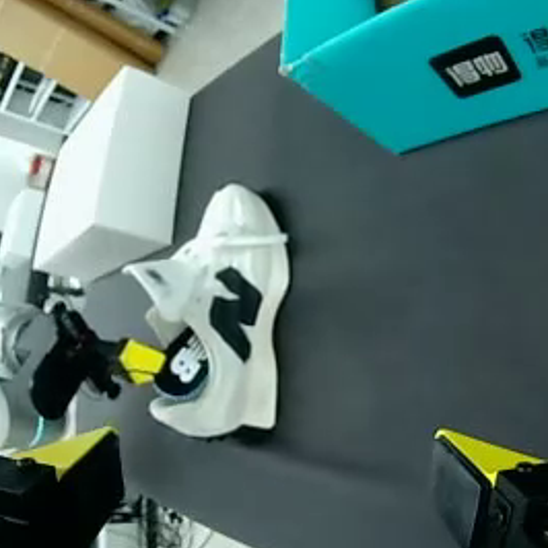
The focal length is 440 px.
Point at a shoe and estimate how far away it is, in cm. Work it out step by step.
Position in the image: (219, 291)
Endpoints: (150, 323), (280, 300)
Apparent size = √((280 − 150)² + (323 − 300)²) = 132 px
Actual size ≈ 14.2 cm
Depth = focal length × actual size / apparent size = 440 × 14.2 / 132 = 47.3 cm
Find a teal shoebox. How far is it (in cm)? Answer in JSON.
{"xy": [516, 15], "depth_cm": 20.6}
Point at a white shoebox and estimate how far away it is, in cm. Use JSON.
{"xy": [108, 215], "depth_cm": 60.6}
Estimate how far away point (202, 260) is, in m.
0.449
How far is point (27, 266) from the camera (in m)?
1.633
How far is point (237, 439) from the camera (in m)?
0.485
